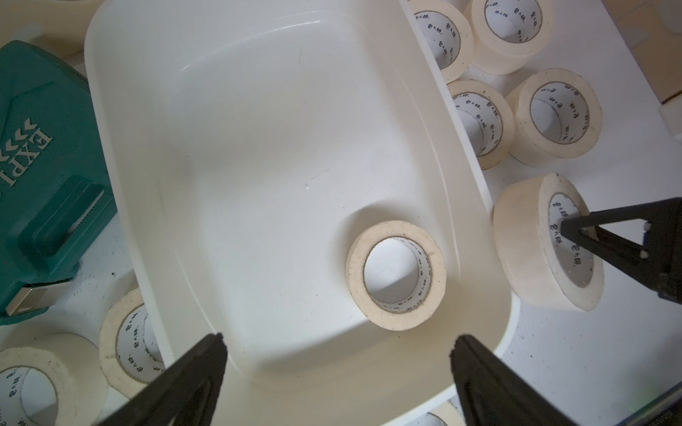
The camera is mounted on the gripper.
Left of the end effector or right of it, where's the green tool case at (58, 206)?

Left, judging by the image.

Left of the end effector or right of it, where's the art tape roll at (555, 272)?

Right, judging by the image.

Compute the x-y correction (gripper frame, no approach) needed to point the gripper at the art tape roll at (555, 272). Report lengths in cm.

To center the art tape roll at (555, 272) on the tool axis, the gripper moves 17.5 cm right and 4.1 cm down.

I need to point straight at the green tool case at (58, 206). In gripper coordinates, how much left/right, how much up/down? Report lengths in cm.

The gripper should go 30.9 cm left and 2.4 cm down.

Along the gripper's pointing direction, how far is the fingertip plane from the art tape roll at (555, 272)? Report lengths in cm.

8.9 cm.

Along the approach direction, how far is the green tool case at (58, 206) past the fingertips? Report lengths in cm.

Approximately 17.3 cm.

